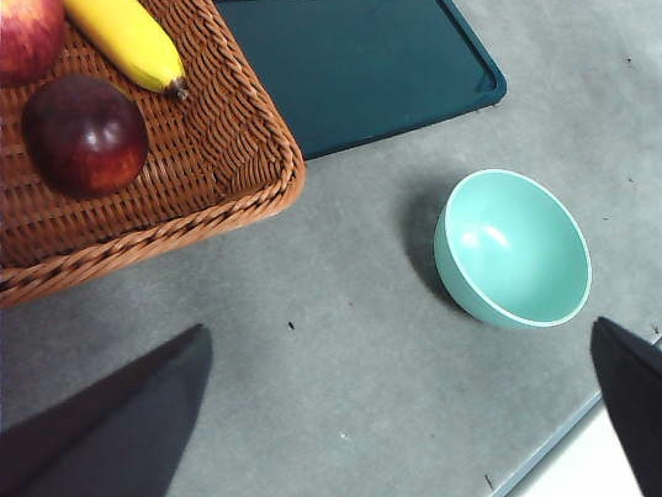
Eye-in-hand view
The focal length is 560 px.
From the camera's viewpoint, the farther of the dark maroon plum and the brown wicker basket is the brown wicker basket.
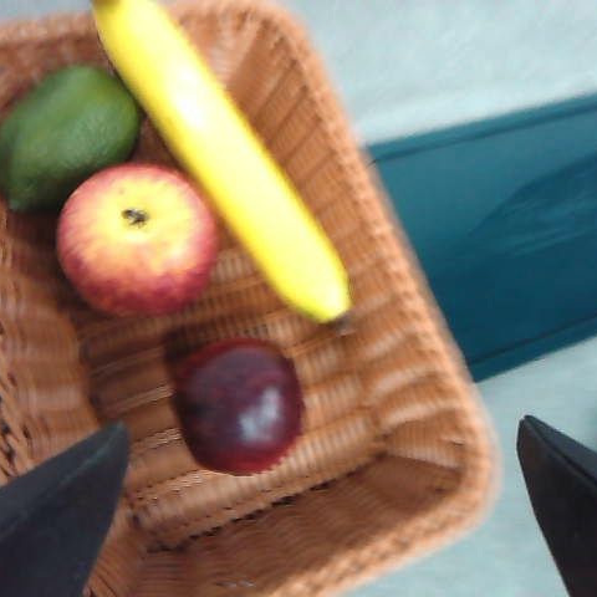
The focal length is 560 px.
From the camera's viewpoint, the farther of the banana and the red-yellow fruit is the banana.
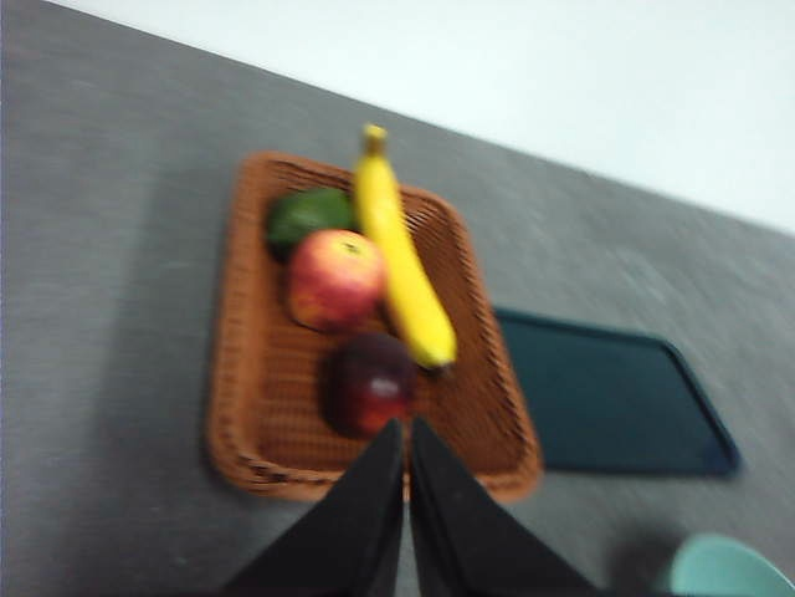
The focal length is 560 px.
From the camera's viewpoint, the farther of the red-orange apple and the banana is the banana.
